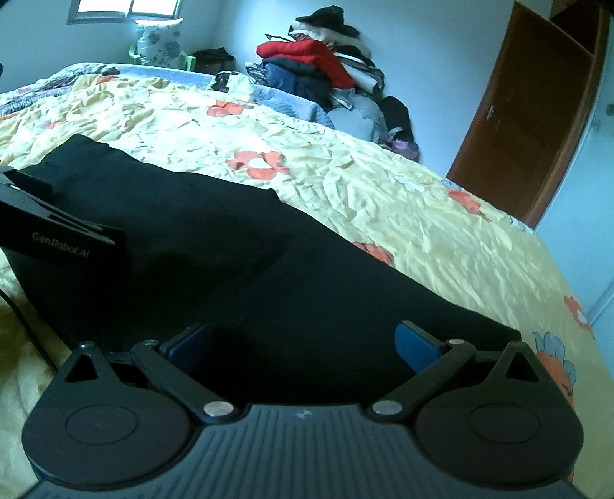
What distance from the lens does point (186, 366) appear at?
0.096m

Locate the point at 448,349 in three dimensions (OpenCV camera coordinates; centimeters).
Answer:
(5.0, 3.2, 8.7)

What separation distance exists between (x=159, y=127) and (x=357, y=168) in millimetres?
345

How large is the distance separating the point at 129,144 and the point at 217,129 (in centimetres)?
16.3

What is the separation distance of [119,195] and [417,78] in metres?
2.351

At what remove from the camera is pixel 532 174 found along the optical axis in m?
1.729

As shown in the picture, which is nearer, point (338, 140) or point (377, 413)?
point (377, 413)

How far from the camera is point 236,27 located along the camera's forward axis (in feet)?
6.769

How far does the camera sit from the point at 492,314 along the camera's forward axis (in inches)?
9.42

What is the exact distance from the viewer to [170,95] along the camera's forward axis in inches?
22.71

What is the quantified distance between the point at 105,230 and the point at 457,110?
7.981 feet

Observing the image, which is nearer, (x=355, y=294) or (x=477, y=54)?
(x=355, y=294)

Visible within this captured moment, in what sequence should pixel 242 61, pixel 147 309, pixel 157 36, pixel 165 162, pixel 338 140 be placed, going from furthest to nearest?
pixel 242 61 > pixel 157 36 > pixel 338 140 > pixel 165 162 > pixel 147 309

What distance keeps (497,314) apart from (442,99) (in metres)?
2.240

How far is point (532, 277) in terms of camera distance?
1.116ft

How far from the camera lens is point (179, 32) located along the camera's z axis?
5.200 feet

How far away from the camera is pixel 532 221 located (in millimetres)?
1105

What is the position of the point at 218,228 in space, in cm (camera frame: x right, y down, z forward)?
(-6.8, -2.3, 22.0)

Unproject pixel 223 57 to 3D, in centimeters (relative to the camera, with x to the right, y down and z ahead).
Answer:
(-77.0, -188.9, 215.3)

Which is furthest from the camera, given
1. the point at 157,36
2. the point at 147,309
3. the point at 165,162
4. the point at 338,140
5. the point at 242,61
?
the point at 242,61

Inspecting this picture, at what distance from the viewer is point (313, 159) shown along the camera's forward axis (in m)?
0.432

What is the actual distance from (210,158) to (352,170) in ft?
0.734

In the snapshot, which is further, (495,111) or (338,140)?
(495,111)
